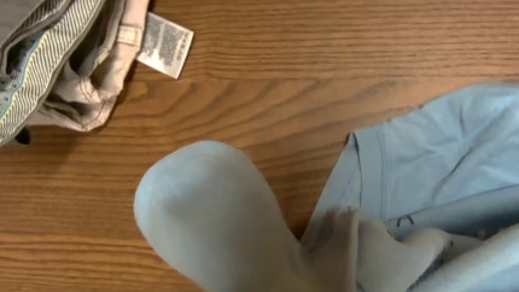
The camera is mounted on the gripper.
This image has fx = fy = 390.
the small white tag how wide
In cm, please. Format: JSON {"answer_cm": 3.6}
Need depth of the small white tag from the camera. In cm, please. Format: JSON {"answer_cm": 29.2}
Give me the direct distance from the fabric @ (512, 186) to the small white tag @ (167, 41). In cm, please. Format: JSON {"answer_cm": 26.9}
